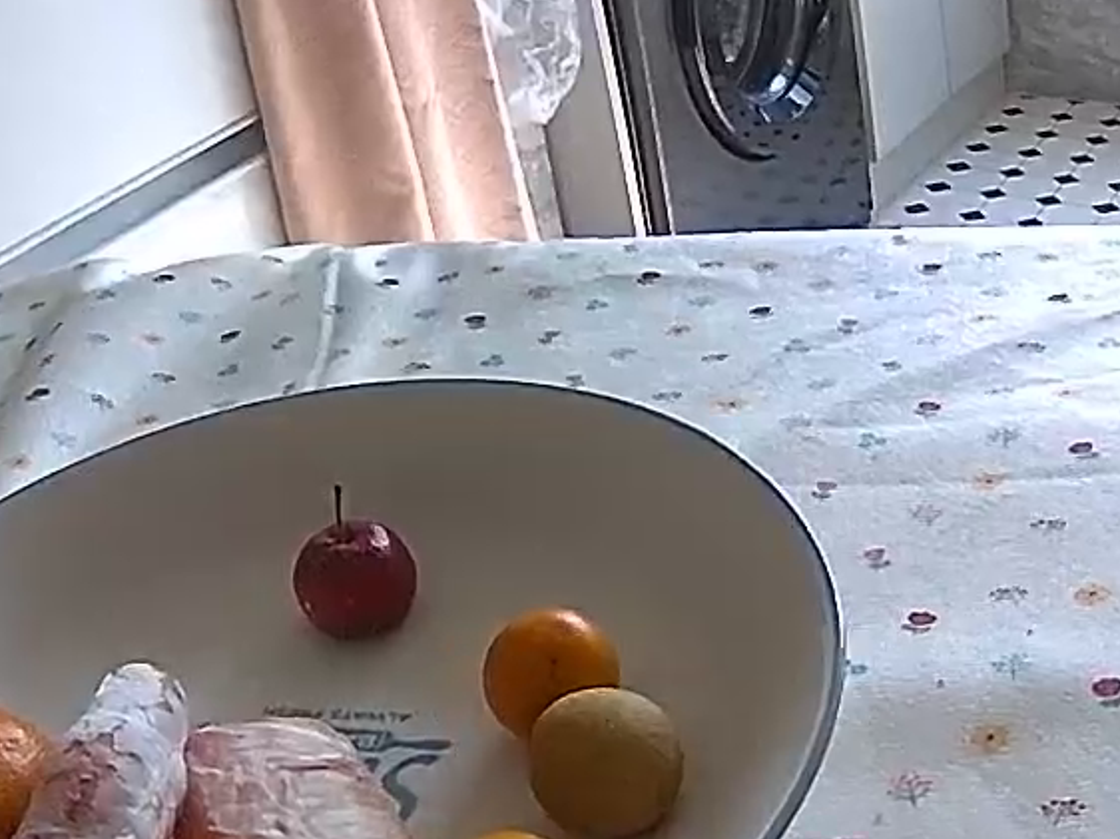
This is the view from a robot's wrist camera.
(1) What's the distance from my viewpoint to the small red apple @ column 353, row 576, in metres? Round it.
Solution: 0.32 metres
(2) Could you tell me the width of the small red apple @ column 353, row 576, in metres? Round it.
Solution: 0.03 metres
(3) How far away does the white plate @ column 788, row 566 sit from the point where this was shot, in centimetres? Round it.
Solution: 26 centimetres
